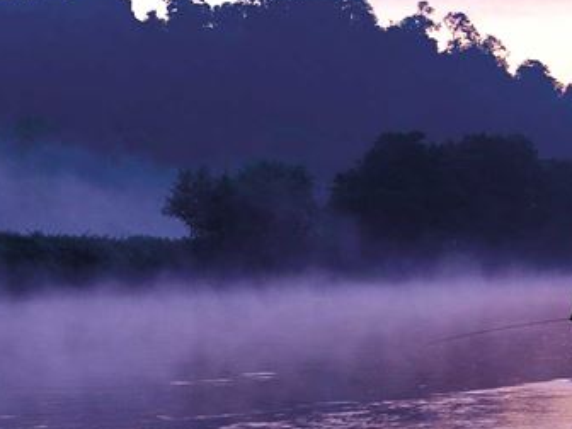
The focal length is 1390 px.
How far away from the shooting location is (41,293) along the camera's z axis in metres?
73.1

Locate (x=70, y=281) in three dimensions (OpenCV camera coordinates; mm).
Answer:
(-11742, 3668, 75579)

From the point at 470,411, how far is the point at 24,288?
54.0 metres

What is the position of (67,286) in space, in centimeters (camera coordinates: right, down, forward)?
(-1186, 392, 7514)

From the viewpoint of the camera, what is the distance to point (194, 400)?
2367 centimetres

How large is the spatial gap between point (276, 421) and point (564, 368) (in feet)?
32.7

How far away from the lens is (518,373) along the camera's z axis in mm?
27209

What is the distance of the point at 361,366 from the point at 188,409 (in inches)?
347

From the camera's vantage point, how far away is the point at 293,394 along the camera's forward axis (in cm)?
2440

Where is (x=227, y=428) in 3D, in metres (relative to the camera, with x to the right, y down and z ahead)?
(-0.84, 3.04, 19.70)

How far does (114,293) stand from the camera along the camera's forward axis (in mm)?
77315

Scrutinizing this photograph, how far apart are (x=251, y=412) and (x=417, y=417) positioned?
2.90 meters

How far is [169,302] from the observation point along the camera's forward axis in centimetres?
7811

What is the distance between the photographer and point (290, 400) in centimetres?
2319

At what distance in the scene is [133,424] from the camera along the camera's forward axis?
20.3 m

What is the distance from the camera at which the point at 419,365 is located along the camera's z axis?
30.4 m
